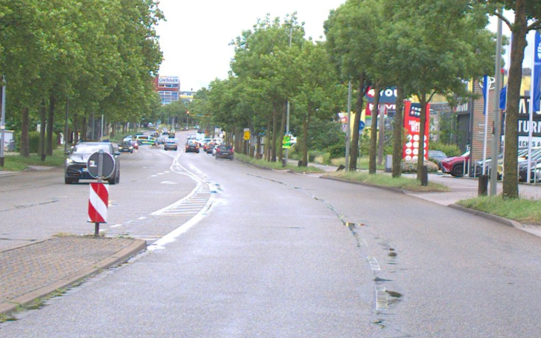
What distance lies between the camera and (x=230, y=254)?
2523 cm

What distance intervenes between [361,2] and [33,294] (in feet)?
181

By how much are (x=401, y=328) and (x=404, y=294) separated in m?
3.80

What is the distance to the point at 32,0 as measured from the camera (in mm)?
74418

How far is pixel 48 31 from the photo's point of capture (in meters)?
75.6

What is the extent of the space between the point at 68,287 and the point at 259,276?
3.26 metres

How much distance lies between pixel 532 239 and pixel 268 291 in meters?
13.4

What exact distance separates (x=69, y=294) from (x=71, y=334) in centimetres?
386

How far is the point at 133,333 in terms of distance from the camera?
14187 mm

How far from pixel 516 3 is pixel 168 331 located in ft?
108

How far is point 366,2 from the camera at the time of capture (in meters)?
71.3

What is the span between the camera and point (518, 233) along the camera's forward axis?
33226 millimetres

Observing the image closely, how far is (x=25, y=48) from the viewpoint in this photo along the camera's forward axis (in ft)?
247

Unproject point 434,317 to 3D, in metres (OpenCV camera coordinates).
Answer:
(1.48, 1.34, 16.43)

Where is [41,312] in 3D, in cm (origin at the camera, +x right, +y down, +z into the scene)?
(-198, 123, 1556)

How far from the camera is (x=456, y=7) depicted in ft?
132

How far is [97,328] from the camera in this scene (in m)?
14.5

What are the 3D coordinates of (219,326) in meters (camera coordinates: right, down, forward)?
(-0.43, 1.32, 15.23)
